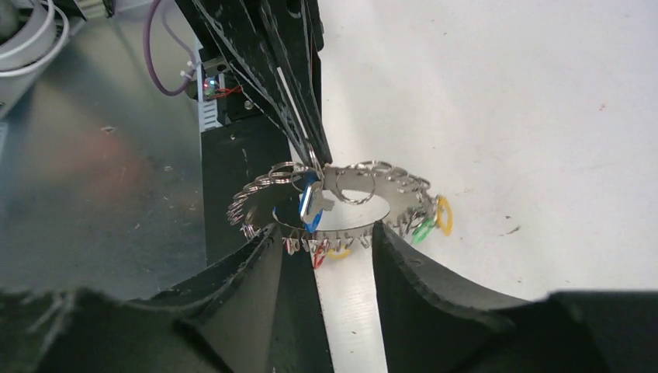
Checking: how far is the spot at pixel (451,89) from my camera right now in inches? Around 18.4in.
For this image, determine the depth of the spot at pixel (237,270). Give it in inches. Close to 3.6in.
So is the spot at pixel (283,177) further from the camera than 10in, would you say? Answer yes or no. no
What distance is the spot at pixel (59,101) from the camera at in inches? Approximately 22.3in.
